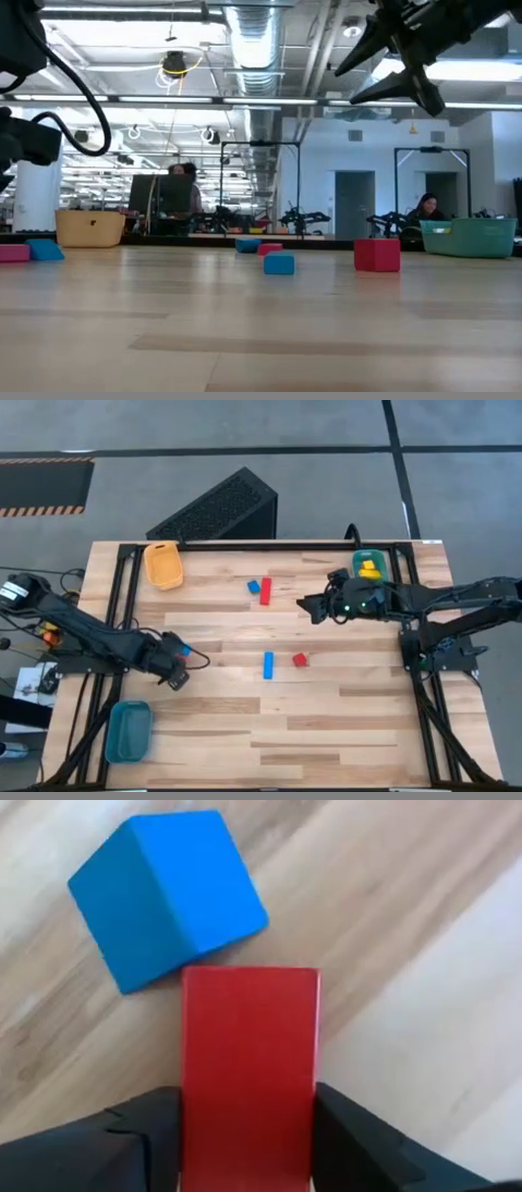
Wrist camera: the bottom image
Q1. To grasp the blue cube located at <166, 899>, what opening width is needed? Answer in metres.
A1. A gripper closing on the blue cube located at <166, 899> needs an opening of about 0.038 m.

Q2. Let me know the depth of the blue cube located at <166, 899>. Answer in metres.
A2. The blue cube located at <166, 899> has a depth from the camera of 0.086 m.

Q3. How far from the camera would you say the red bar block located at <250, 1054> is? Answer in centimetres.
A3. The camera is separated from the red bar block located at <250, 1054> by 9.4 cm.

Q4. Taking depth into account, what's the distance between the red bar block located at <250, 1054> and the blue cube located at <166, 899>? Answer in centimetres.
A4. The distance from the red bar block located at <250, 1054> to the blue cube located at <166, 899> is 3.6 cm.

